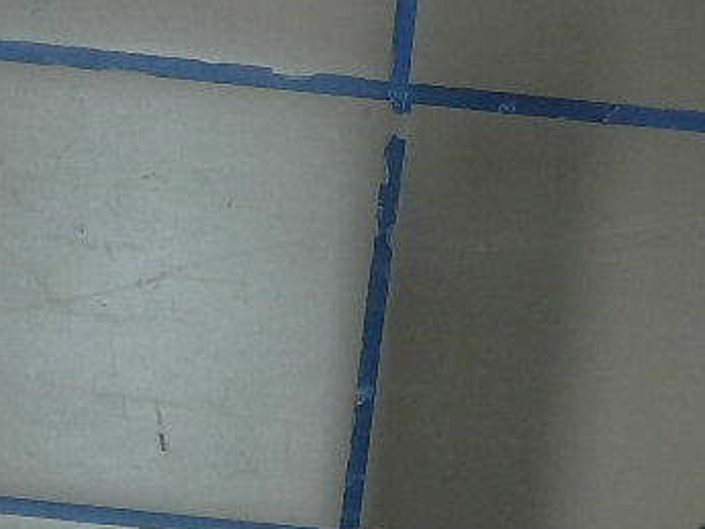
Prompt: How far does the spot at pixel (428,239) lie from the point of view of this shot?
(A) 47.5 centimetres
(B) 82.4 centimetres
Response: (A)

Prompt: how far away is the spot at pixel (260,35) from the spot at pixel (395,487)
(A) 24.3 centimetres
(B) 13.9 centimetres
Response: (A)

Prompt: What distance separates the spot at pixel (119,393) from the camera?
(A) 79.7 centimetres
(B) 49.2 centimetres
Response: (B)

